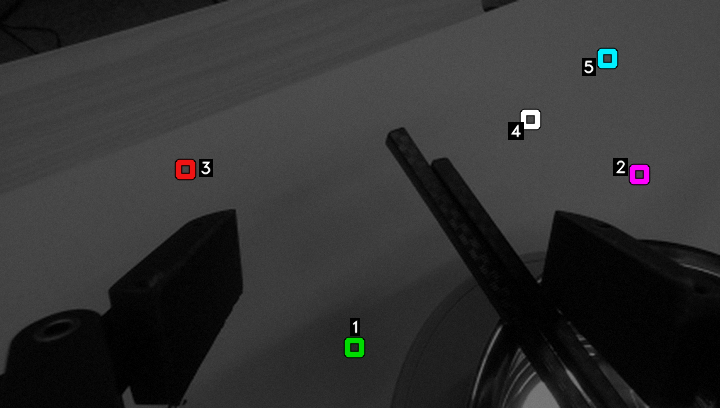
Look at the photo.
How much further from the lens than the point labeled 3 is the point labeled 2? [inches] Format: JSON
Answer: {"result_in": 1.0}
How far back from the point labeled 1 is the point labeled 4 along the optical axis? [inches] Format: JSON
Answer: {"result_in": 2.1}
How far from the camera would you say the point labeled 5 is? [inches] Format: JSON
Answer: {"result_in": 8.7}
